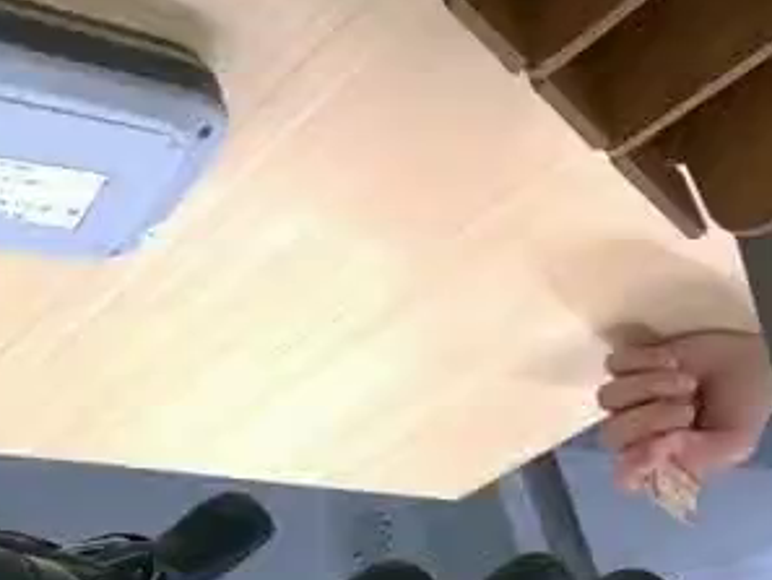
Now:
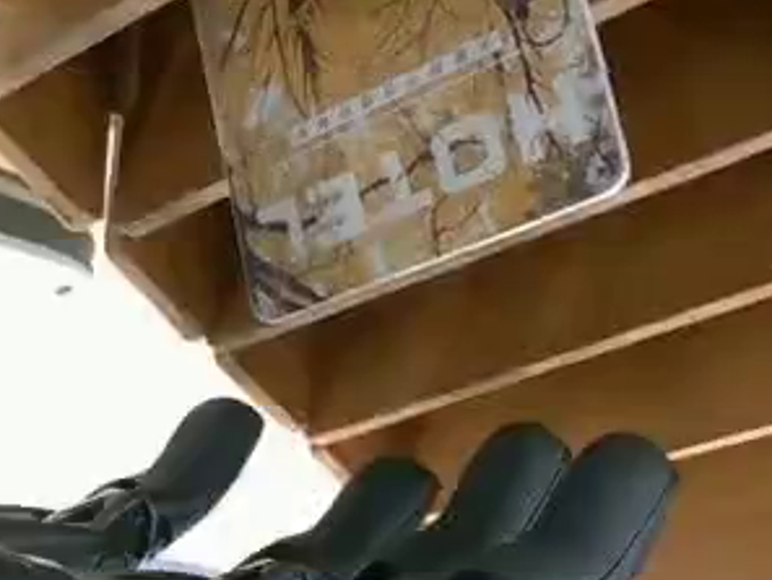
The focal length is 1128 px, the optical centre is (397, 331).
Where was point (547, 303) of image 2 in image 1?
out of view
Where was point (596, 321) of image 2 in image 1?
out of view
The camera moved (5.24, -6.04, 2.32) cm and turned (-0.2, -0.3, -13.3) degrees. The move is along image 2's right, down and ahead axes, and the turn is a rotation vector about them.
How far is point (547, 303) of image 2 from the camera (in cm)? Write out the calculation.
Match in image 1: out of view, so can't triangulate
Depth by eye ≈ 16.9 cm
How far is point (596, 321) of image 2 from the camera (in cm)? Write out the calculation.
Match in image 1: out of view, so can't triangulate
Depth by eye ≈ 16.2 cm
